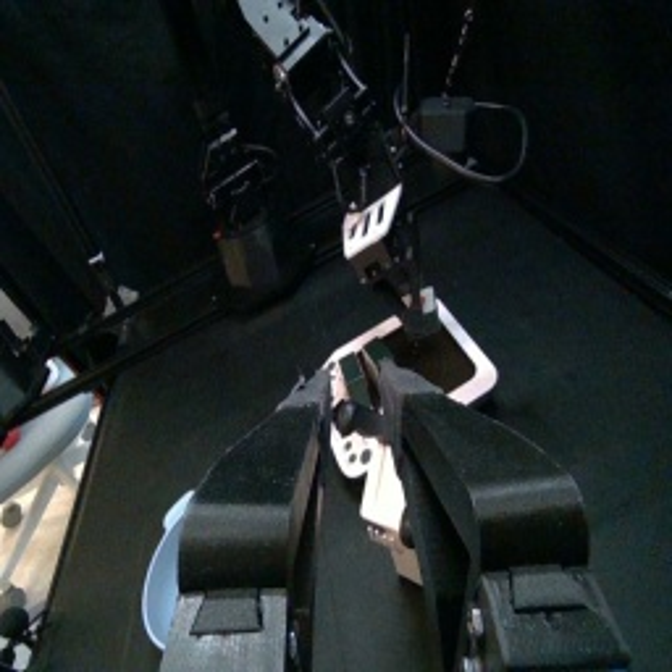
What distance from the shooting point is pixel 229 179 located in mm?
668

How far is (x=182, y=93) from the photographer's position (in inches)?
30.55
